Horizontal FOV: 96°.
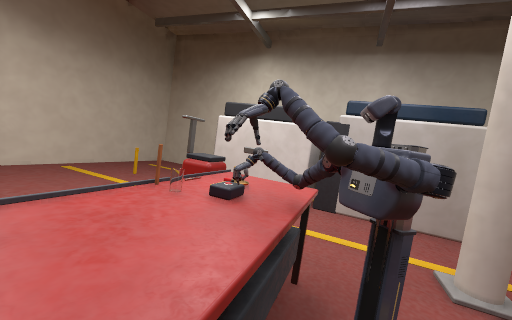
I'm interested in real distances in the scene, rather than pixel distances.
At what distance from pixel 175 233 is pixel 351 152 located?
621 mm

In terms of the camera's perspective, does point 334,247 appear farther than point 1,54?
No

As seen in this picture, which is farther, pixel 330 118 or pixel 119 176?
pixel 330 118

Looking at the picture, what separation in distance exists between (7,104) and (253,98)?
5.671m

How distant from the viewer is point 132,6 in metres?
6.749

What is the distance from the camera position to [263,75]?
7.251 m

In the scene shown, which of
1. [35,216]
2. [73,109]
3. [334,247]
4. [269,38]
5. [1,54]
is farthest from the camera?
[269,38]

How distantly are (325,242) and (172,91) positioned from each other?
7694mm

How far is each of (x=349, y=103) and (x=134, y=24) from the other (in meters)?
6.586

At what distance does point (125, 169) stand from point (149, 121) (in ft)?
8.025

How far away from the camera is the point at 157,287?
0.511 m

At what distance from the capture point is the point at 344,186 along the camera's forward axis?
103.1cm

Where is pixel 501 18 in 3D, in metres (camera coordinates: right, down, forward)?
(5.369, -3.095, 5.095)

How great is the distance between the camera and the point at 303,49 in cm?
677.5

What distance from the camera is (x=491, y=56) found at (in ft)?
17.142

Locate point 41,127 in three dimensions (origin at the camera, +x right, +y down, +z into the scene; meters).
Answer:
(-4.823, -0.731, 5.238)

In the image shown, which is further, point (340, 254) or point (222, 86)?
point (222, 86)

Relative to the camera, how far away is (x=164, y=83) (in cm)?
829.7

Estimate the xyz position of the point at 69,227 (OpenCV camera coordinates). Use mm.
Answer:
(-582, 211, 727)

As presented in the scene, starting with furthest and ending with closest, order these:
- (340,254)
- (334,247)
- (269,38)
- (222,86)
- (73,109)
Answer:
(222,86) → (269,38) → (73,109) → (334,247) → (340,254)

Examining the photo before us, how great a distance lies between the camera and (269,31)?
281.36 inches

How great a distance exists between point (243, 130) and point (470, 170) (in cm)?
417.6

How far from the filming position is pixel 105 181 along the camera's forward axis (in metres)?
4.625
